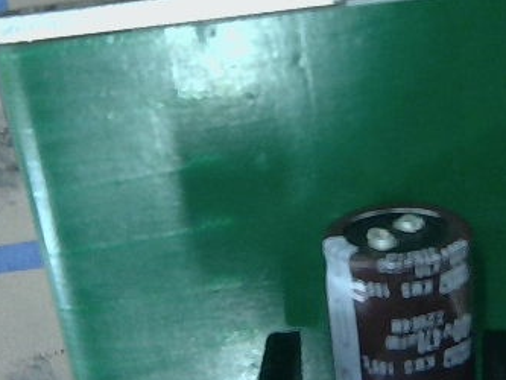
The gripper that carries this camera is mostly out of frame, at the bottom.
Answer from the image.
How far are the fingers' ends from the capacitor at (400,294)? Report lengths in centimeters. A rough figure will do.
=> roughly 4 centimetres
